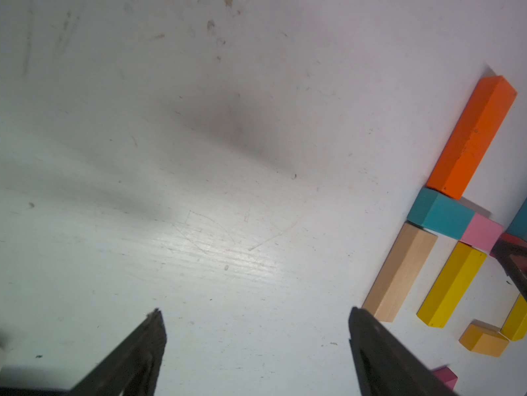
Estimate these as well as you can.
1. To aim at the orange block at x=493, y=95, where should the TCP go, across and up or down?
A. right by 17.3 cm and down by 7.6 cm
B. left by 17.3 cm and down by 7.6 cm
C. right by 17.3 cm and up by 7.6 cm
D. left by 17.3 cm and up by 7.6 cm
C
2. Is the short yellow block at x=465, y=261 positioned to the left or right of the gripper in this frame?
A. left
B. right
B
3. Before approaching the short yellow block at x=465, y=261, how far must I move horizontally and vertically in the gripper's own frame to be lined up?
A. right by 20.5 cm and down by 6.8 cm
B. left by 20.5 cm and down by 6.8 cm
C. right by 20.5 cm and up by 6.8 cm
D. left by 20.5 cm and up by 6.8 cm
A
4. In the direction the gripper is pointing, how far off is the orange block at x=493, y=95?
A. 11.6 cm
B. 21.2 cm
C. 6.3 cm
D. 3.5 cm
A
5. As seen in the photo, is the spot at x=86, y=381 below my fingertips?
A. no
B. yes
B
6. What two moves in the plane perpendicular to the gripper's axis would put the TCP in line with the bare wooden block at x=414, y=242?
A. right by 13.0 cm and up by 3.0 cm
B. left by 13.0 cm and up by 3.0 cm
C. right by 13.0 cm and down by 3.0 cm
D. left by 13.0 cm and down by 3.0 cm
C
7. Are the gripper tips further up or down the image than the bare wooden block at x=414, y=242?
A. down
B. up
A
